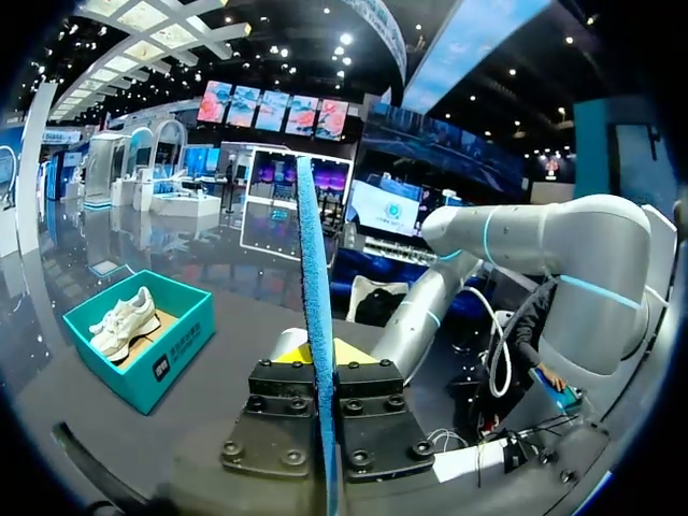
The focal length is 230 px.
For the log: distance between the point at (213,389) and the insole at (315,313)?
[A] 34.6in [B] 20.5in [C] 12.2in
[B] 20.5in
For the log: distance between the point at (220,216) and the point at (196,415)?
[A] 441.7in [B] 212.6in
[B] 212.6in
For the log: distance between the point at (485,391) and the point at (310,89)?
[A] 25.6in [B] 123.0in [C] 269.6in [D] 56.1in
[C] 269.6in
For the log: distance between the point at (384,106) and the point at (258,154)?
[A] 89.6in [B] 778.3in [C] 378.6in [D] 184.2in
[D] 184.2in
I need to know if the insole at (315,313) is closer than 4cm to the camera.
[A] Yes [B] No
[B] No
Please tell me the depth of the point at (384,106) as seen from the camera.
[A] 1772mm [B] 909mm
[A] 1772mm
